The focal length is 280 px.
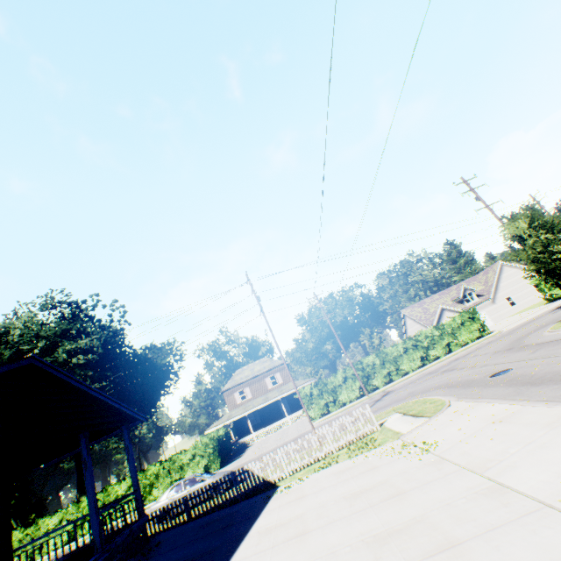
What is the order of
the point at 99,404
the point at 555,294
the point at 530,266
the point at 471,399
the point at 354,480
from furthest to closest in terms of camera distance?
the point at 555,294, the point at 530,266, the point at 471,399, the point at 99,404, the point at 354,480

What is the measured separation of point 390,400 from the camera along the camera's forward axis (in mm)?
20578

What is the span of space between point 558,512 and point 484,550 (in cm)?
139

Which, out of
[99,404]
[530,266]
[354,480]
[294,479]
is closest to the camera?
[354,480]

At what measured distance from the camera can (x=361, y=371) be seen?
30.3 metres

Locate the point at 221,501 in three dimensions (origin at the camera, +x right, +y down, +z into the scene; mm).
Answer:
(-3072, 11491, 14562)

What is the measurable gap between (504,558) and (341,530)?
330 centimetres

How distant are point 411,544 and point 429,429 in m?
6.67

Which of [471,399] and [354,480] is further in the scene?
[471,399]

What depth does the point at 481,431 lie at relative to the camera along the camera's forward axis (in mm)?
8312

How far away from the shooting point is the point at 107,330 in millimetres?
56094

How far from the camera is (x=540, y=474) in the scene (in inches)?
213

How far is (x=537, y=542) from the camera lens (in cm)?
399

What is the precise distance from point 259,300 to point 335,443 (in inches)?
387

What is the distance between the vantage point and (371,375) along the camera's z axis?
98.8ft

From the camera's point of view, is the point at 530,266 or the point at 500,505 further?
the point at 530,266

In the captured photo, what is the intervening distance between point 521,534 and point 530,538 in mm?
150

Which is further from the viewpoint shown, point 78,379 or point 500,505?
point 78,379

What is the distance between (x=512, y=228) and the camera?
654 inches

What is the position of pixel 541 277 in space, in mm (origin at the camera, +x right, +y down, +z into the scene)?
(15398, -181, 16562)

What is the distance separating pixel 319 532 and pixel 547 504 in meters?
4.47

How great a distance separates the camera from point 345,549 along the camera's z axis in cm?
546

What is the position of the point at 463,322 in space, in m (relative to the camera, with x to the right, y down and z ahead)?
(20.46, 4.66, 31.41)
